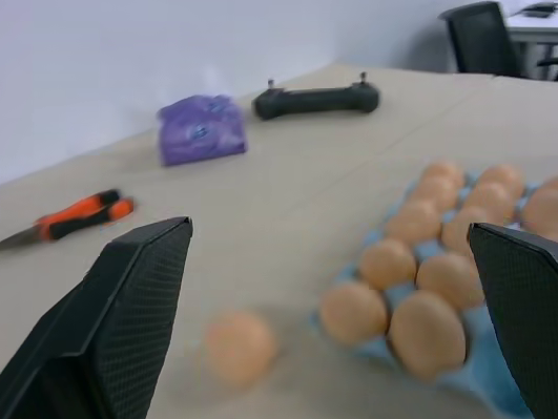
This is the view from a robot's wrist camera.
Straight-line distance, the surface at x=129, y=179 to the surface at x=125, y=340: 52.4 cm.
In this image, the depth of the surface at x=535, y=237 is roughly 8.2 cm.
The scene depth at the surface at x=125, y=340 is 6.7 cm.
The surface at x=407, y=233 and the surface at x=181, y=268 sit about 24.1 cm from each other.
Looking through the camera, the surface at x=357, y=267 is about 28.2 cm away.
The estimated depth of the surface at x=111, y=194 from the camera is 47.5 cm.
Measured from the camera, the surface at x=129, y=179 is 55.8 cm away.
